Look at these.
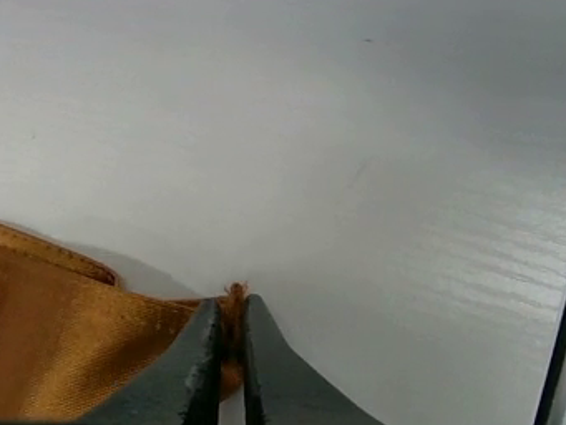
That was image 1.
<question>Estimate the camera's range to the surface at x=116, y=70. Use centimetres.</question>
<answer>Roughly 17.9 cm</answer>
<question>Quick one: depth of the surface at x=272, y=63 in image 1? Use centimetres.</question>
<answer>Roughly 16.6 cm</answer>
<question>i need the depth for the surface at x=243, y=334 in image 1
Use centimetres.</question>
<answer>Roughly 14.5 cm</answer>
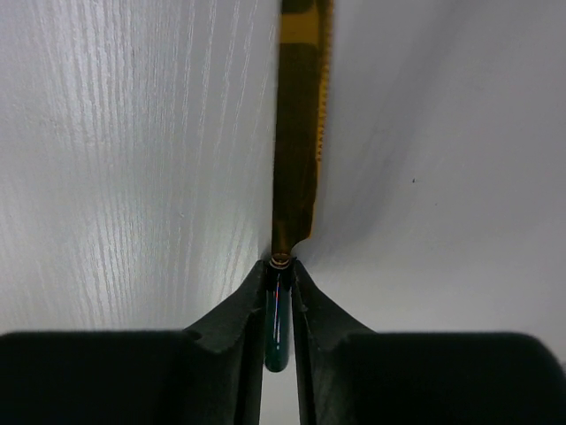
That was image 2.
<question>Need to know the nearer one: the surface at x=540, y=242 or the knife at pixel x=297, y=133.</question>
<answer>The knife at pixel x=297, y=133</answer>
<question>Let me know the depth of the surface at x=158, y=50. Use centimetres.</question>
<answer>Roughly 9.7 cm</answer>
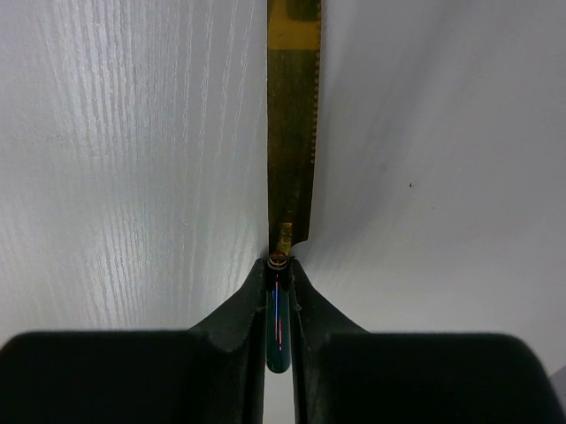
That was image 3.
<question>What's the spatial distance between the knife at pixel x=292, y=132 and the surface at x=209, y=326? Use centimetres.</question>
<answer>Roughly 6.3 cm</answer>
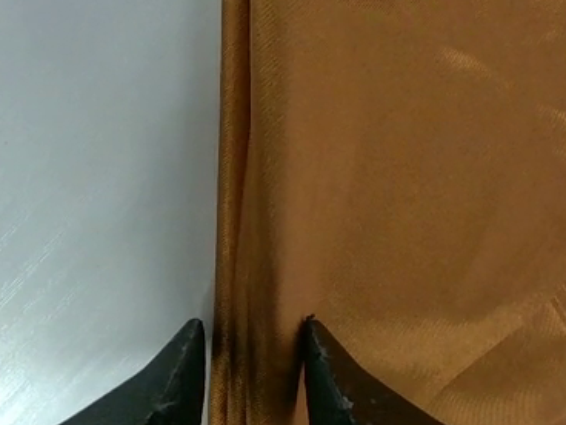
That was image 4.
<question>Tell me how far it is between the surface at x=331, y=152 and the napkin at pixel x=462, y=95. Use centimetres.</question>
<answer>Roughly 3.8 cm</answer>
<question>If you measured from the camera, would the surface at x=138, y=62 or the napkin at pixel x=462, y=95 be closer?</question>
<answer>The surface at x=138, y=62</answer>
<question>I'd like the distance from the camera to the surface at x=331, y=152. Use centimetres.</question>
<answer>Roughly 14.2 cm</answer>
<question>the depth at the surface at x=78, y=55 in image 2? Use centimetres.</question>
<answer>Roughly 9.8 cm</answer>
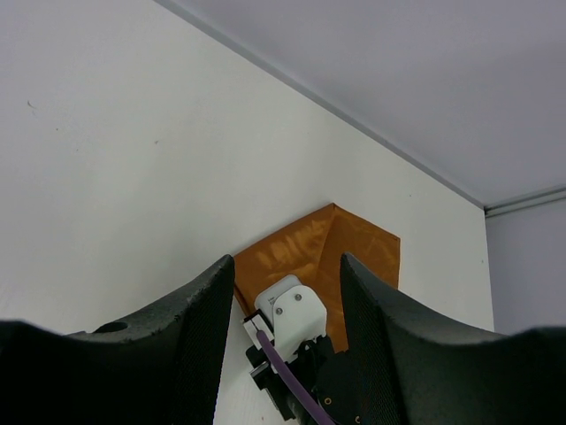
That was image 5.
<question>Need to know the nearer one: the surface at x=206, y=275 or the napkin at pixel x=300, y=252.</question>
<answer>The surface at x=206, y=275</answer>
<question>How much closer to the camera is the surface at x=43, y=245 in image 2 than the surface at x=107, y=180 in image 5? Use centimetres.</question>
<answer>23.6 cm</answer>
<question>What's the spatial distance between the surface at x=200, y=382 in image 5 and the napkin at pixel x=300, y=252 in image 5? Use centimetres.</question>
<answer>Roughly 41.3 cm</answer>
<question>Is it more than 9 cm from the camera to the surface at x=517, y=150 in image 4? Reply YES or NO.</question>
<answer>YES</answer>
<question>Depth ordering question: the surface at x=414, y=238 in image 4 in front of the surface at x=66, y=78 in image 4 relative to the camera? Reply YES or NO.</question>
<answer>NO</answer>
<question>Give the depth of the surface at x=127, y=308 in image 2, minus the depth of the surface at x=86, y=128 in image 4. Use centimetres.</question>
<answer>4.6 cm</answer>
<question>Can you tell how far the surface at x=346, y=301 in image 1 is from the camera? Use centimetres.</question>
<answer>Roughly 14.9 cm</answer>
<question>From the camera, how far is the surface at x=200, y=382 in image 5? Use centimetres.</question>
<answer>Roughly 9.1 cm</answer>
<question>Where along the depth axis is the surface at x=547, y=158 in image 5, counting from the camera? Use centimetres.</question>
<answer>Roughly 69.5 cm</answer>
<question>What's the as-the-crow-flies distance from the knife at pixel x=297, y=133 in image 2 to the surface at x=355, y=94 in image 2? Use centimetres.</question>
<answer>Roughly 2.1 cm</answer>
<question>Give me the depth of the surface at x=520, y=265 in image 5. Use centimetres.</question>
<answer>Roughly 80.3 cm</answer>
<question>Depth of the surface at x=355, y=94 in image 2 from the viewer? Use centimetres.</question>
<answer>Roughly 10.5 cm</answer>
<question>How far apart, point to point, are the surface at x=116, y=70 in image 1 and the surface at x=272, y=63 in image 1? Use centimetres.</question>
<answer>Roughly 4.5 cm</answer>
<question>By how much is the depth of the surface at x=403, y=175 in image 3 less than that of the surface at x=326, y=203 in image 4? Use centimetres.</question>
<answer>2.0 cm</answer>
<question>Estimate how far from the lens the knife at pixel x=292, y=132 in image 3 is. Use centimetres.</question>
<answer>Roughly 10.8 cm</answer>
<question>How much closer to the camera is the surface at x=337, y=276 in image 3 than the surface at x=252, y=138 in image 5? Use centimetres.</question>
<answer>35.3 cm</answer>
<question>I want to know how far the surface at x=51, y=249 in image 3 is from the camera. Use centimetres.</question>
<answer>Roughly 14.5 cm</answer>
